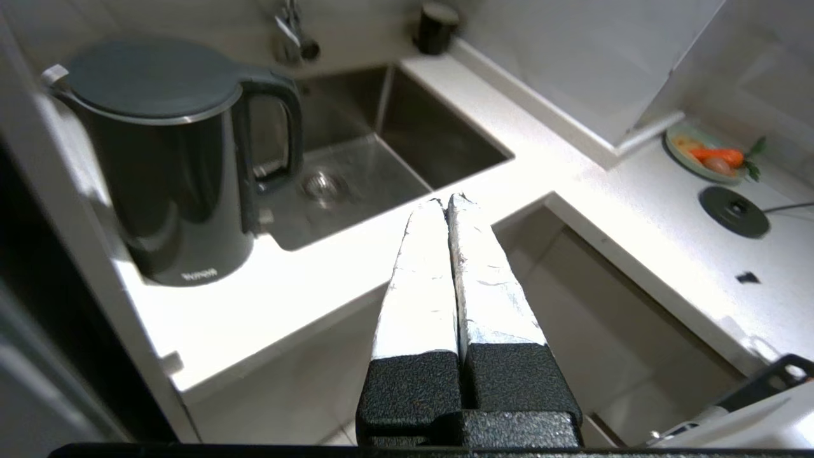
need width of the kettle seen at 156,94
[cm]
Approx. 18.9 cm
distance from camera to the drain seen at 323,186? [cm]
Approx. 96.3 cm
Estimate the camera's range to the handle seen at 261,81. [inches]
Approx. 15.2 in
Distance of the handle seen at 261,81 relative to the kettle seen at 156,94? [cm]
Approx. 9.2 cm
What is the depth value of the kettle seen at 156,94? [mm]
Approx. 328 mm
